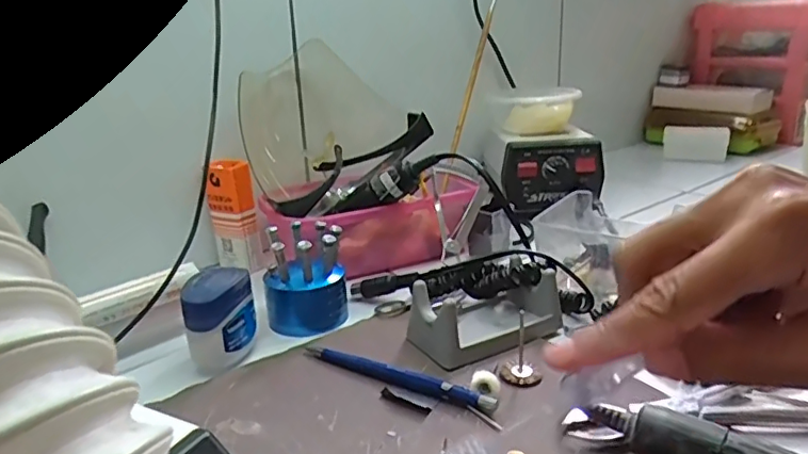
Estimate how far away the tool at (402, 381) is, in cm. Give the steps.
Edge pixels: (307, 347), (497, 407)
Actual size across the line of sight ~ 12.0 cm
Size in the image = sqrt((497 - 307)**2 + (407 - 347)**2) = 199 px
Focal length ~ 600 px
Distance from the camera = focal length * actual size / size in the image = 600 * 12.0 / 199 = 36.2 cm
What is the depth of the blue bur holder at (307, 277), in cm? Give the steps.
Edge pixels: (298, 221), (298, 337)
Actual size across the line of sight ~ 8.5 cm
Size in the image = 337 - 221 = 116 px
Distance from the camera = focal length * actual size / size in the image = 600 * 8.5 / 116 = 44.0 cm
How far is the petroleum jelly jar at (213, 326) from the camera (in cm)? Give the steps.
Edge pixels: (218, 265), (218, 372)
Actual size across the line of sight ~ 7.0 cm
Size in the image = 372 - 265 = 107 px
Distance from the camera = focal length * actual size / size in the image = 600 * 7.0 / 107 = 39.3 cm
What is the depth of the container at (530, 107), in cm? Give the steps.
Edge pixels: (489, 100), (582, 95)
Actual size across the line of sight ~ 10.7 cm
Size in the image = sqrt((582 - 489)**2 + (100 - 95)**2) = 93 px
Distance from the camera = focal length * actual size / size in the image = 600 * 10.7 / 93 = 69.0 cm
